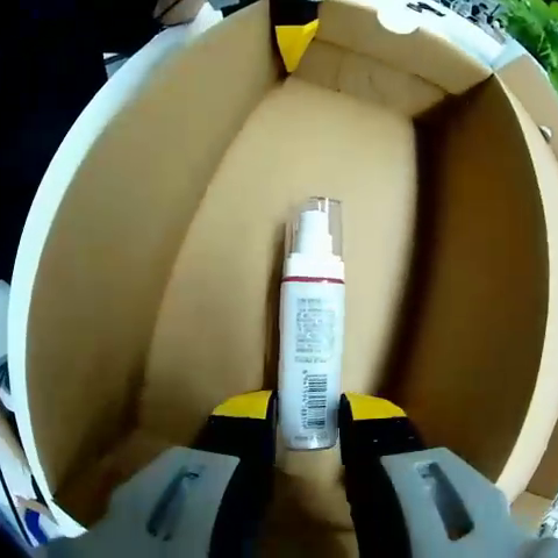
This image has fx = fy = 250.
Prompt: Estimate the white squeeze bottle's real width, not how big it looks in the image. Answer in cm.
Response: about 2.9 cm

